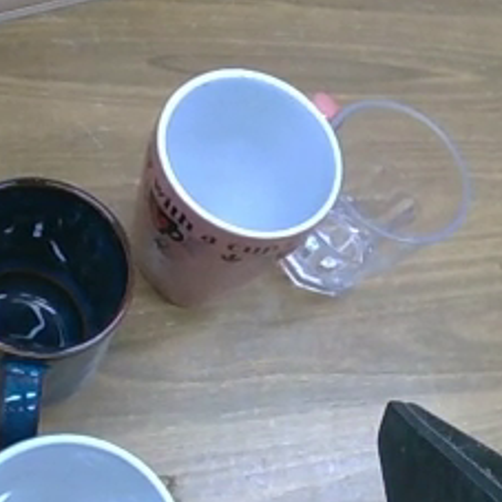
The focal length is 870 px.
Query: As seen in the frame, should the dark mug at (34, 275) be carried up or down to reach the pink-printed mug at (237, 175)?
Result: up
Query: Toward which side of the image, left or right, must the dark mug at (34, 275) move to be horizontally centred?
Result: right
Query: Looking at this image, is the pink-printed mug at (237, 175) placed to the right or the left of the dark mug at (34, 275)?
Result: right
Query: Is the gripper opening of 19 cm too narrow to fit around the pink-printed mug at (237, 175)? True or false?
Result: false
